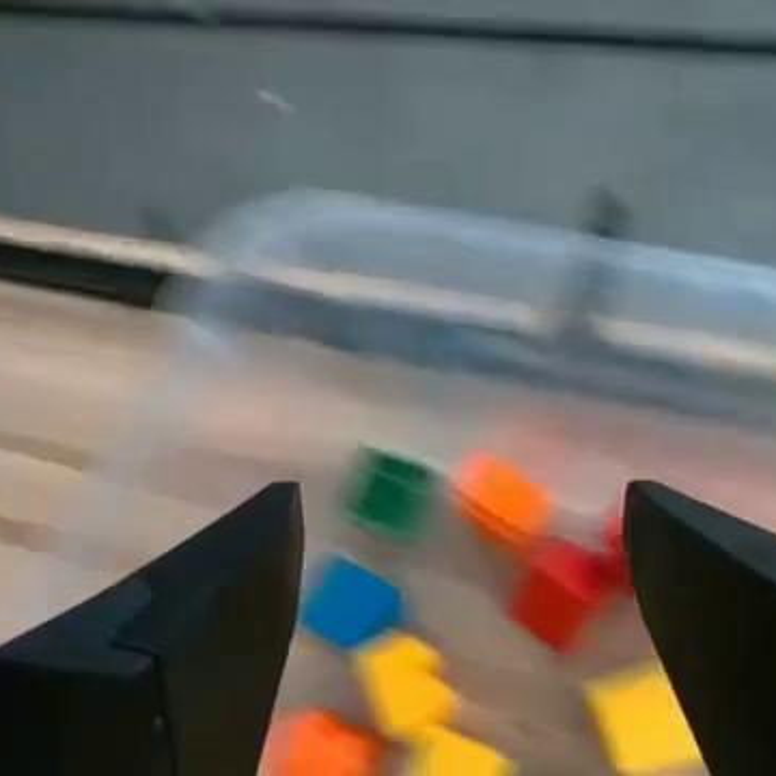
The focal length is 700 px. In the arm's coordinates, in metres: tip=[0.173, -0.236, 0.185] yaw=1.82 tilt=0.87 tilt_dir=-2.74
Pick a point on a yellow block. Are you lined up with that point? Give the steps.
Yellow block: pixel (414, 701)
Where the gripper would land, going straight down: (519, 666)
Error right in the picture ~ -0.037 m
Error up in the picture ~ -0.015 m
Picture right, in the arm's axes = (cos(yaw), sin(yaw)) = (cos(1.82), sin(1.82)) = (-0.247, 0.969)
Picture up, in the arm's axes = (-sin(yaw), cos(yaw)) = (-0.969, -0.247)
Move = error right * picture right + error up * picture up = -0.037 * (-0.247, 0.969) + (-0.015) * (-0.969, -0.247) = (0.024, -0.032) m
Goal = tip + move = (0.173, -0.236) + (0.024, -0.032) = (0.197, -0.268) m
Length of the move = sqrt(0.024**2 + (-0.032)**2) = 0.040 m
Lined up (within 0.02 m)? 0.040 >= 0.02, so no
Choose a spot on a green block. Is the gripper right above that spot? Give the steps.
Green block: pixel (389, 494)
Where the gripper would land, going straight down: (519, 666)
Error right in the picture ~ -0.050 m
Error up in the picture ~ 0.067 m
Picture right, in the arm's axes = (cos(yaw), sin(yaw)) = (cos(1.82), sin(1.82)) = (-0.247, 0.969)
Picture up, in the arm's axes = (-sin(yaw), cos(yaw)) = (-0.969, -0.247)
Move = error right * picture right + error up * picture up = -0.050 * (-0.247, 0.969) + 0.067 * (-0.969, -0.247) = (-0.053, -0.065) m
Goal = tip + move = (0.173, -0.236) + (-0.053, -0.065) = (0.120, -0.301) m
Length of the move = sqrt((-0.053)**2 + (-0.065)**2) = 0.084 m
Lined up (within 0.02 m)? 0.084 >= 0.02, so no
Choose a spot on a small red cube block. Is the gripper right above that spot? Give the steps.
Small red cube block: pixel (557, 600)
Where the gripper would land, going straight down: (519, 666)
Error right in the picture ~ 0.017 m
Error up in the picture ~ 0.021 m
Picture right, in the arm's axes = (cos(yaw), sin(yaw)) = (cos(1.82), sin(1.82)) = (-0.247, 0.969)
Picture up, in the arm's axes = (-sin(yaw), cos(yaw)) = (-0.969, -0.247)
Move = error right * picture right + error up * picture up = 0.017 * (-0.247, 0.969) + 0.021 * (-0.969, -0.247) = (-0.025, 0.011) m
Goal = tip + move = (0.173, -0.236) + (-0.025, 0.011) = (0.148, -0.225) m
Length of the move = sqrt((-0.025)**2 + 0.011**2) = 0.027 m
Lined up (within 0.02 m)? 0.027 >= 0.02, so no
